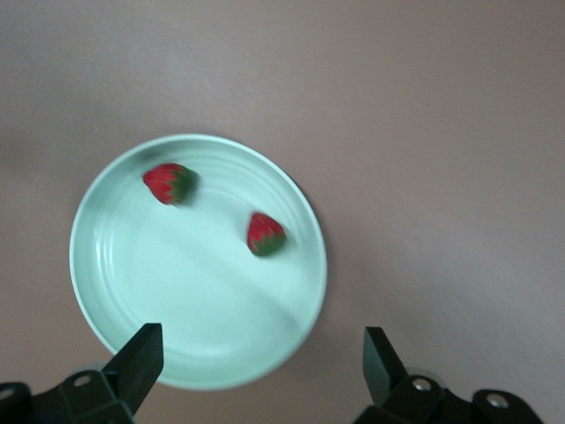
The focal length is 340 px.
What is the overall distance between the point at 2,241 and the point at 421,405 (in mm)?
348

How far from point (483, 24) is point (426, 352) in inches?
10.39

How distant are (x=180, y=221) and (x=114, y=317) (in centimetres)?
9.8

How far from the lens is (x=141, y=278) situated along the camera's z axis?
0.942 feet

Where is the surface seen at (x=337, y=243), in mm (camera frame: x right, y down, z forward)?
(43, 23, 281)

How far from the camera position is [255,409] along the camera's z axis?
11.93 inches

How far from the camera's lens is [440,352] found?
28.8cm

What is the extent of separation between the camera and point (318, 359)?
0.294 meters

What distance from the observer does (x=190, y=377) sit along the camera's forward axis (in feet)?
0.909

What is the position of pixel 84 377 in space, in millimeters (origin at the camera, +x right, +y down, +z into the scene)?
(-62, 50, 104)

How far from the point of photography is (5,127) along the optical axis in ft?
0.921

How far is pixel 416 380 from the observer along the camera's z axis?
0.106 m

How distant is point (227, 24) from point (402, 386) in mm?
268

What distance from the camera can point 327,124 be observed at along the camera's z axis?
0.269 metres

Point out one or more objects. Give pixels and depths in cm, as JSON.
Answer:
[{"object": "mint-green plate", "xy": [124, 265], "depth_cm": 28.5}]

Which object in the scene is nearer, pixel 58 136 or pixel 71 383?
pixel 71 383

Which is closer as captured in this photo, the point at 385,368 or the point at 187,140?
the point at 385,368

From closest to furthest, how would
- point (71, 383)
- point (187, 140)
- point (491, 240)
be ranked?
point (71, 383) < point (187, 140) < point (491, 240)
